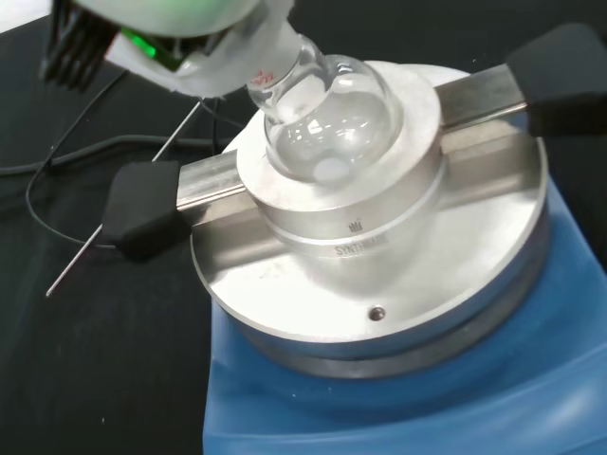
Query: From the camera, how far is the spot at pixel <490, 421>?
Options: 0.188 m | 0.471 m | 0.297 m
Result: 0.188 m
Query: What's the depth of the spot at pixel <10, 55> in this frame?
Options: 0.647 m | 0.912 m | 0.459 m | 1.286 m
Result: 0.647 m
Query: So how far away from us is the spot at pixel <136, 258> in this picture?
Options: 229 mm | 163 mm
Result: 229 mm
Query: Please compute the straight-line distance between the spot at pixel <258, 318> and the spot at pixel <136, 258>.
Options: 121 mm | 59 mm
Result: 59 mm
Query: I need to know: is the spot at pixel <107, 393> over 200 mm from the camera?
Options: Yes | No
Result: Yes
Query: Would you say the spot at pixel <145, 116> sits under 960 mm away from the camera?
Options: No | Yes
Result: Yes
